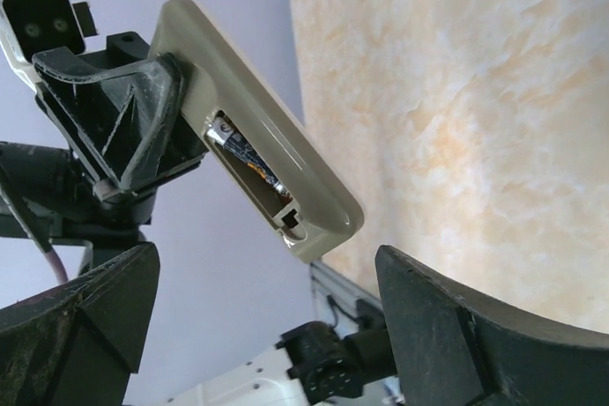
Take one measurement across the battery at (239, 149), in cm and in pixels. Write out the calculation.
True size ≈ 4.6 cm
Edge pixels: (212, 122), (286, 196)
Size in the image = √((286 - 212)² + (196 - 122)²) = 105 px
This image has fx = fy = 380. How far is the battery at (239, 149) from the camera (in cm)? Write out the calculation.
Distance from the camera = focal length · true size / size in the image = 380 · 4.6 / 105 = 16.6 cm
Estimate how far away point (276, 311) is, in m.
0.79
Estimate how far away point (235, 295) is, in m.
0.76
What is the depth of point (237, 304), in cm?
76.2
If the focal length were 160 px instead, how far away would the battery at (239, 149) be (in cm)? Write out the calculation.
Distance from the camera = focal length · true size / size in the image = 160 · 4.6 / 105 = 7.0 cm
